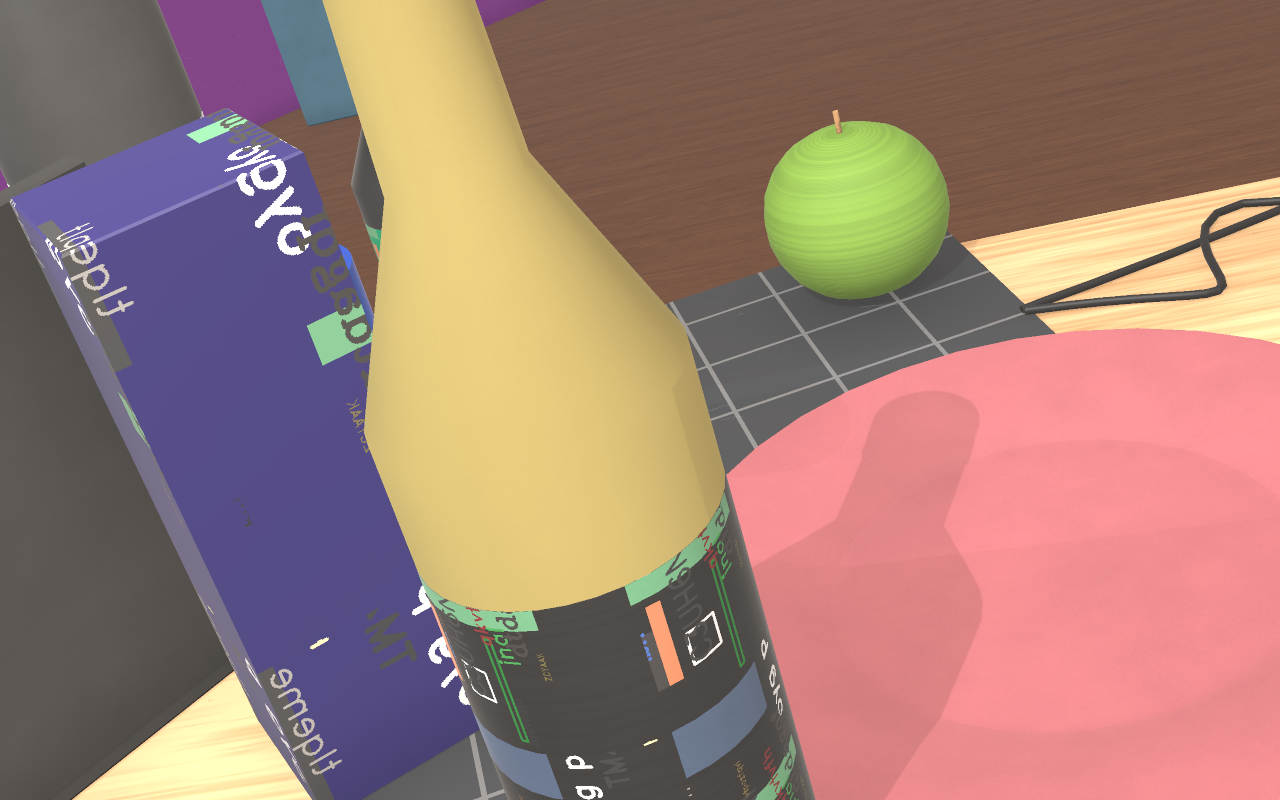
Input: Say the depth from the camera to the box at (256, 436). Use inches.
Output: around 19.7in
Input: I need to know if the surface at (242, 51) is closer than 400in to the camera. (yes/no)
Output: yes
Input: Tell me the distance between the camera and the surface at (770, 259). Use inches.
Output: around 106.3in
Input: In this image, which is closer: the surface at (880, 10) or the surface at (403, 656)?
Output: the surface at (403, 656)
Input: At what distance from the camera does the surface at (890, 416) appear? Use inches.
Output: around 25.8in
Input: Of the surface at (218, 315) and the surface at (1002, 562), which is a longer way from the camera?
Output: the surface at (1002, 562)
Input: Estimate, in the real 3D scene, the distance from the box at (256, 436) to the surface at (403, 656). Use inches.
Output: around 3.8in
